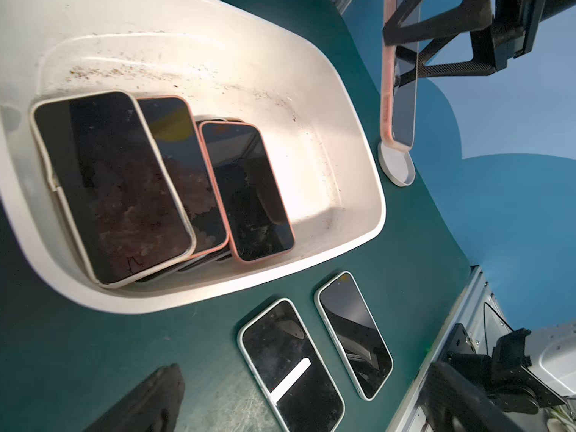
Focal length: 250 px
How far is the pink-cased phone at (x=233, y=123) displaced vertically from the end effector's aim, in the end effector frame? 2.1 inches up.
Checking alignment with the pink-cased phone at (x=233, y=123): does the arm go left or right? Left.
